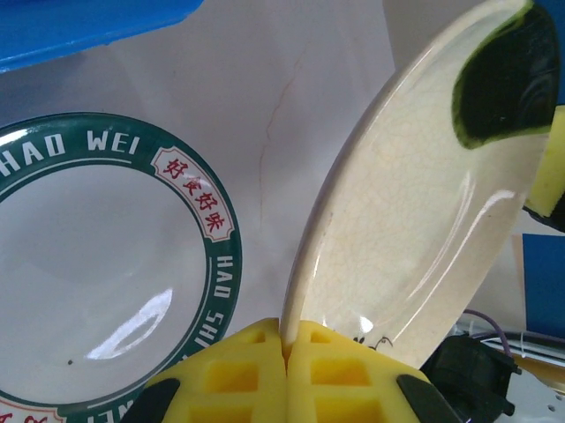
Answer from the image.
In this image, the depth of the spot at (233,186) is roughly 268 mm.
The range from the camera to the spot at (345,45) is 374 mm.
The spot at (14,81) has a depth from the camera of 164 mm.
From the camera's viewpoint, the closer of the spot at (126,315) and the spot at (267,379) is the spot at (267,379).
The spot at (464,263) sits 166 mm from the camera.
